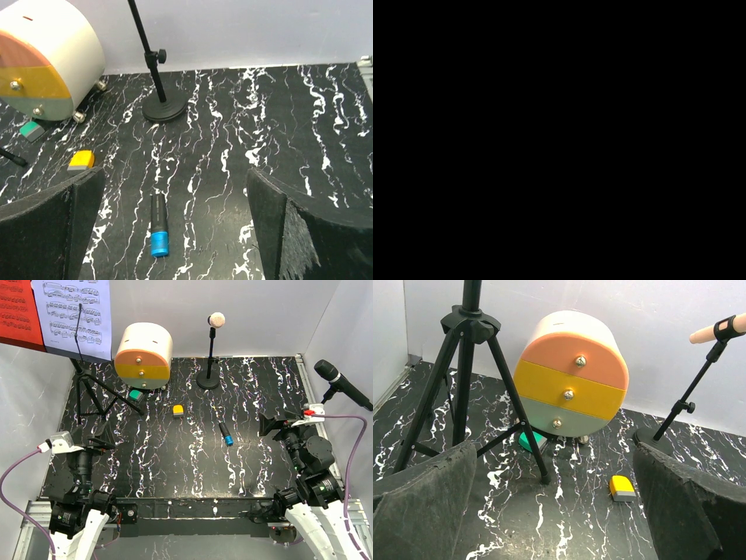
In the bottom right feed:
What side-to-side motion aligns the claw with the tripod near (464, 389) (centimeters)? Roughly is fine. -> 13 centimeters left.
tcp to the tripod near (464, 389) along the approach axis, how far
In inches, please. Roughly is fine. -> Estimated 7 inches.
